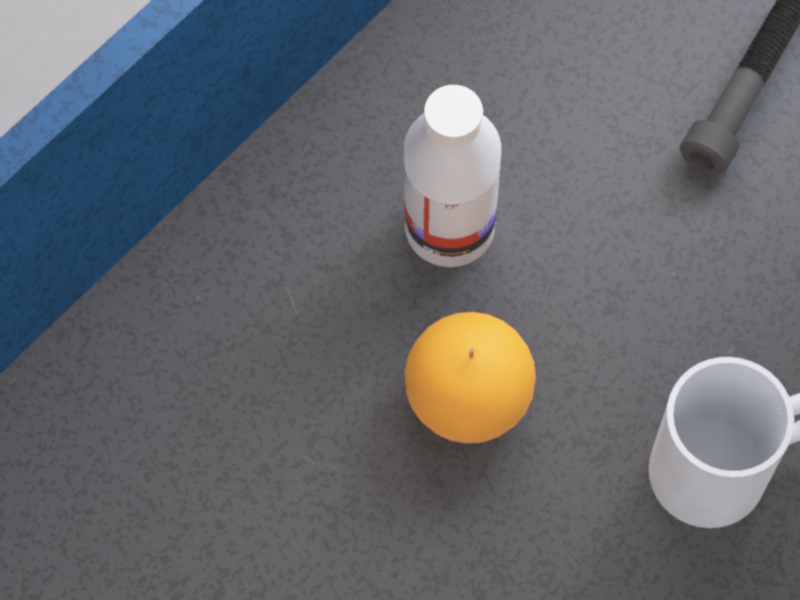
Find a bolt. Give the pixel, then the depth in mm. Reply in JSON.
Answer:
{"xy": [740, 93], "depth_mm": 1232}

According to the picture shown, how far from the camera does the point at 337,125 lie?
4.115ft

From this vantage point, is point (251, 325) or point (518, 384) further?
point (251, 325)

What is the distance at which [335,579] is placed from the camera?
1150 millimetres

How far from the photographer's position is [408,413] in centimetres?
118.6

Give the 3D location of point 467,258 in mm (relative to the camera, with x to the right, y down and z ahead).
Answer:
(39, -24, 1213)

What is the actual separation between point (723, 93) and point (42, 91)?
1082mm

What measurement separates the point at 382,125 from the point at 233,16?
16.0 centimetres

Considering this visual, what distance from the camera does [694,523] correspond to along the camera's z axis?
115.6cm

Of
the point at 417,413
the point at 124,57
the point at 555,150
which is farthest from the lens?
the point at 555,150

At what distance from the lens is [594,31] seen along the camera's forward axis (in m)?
1.277

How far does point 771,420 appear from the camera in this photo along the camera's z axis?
112.2 cm

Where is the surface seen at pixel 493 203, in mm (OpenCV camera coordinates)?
(52, -54, 1171)

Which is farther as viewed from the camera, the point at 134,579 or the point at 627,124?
the point at 627,124

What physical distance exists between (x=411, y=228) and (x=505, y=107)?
0.363ft

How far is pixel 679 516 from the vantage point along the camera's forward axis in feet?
3.793

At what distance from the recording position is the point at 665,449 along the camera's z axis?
110.4 centimetres

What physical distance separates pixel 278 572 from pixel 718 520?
0.243 meters
